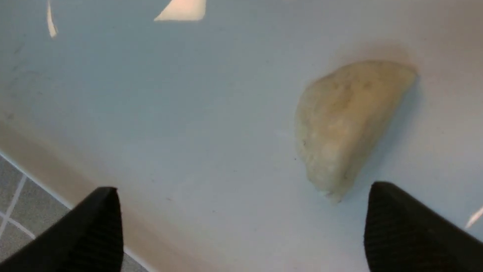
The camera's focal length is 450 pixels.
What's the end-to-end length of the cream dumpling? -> 5.2 cm
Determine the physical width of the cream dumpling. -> 3.5 cm
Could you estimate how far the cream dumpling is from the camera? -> 17.0 cm
